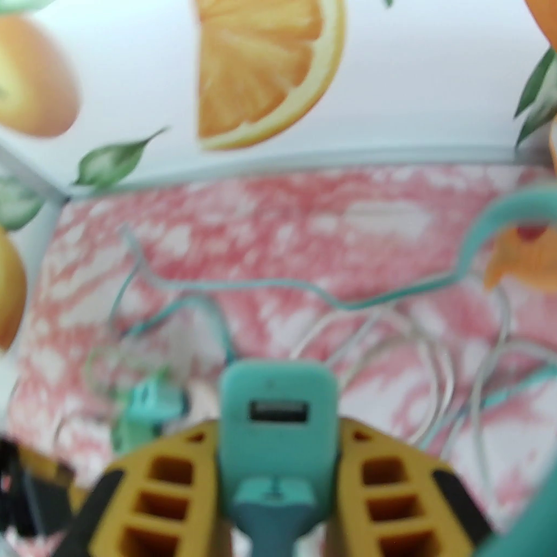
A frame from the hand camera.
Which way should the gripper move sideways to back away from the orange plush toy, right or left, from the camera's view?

left

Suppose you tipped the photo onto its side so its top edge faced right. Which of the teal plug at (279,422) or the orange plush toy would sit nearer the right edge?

the orange plush toy

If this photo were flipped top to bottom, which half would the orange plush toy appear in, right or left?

right

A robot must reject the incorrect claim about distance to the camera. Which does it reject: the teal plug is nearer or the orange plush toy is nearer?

the orange plush toy is nearer

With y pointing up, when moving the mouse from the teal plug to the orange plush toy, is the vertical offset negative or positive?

positive

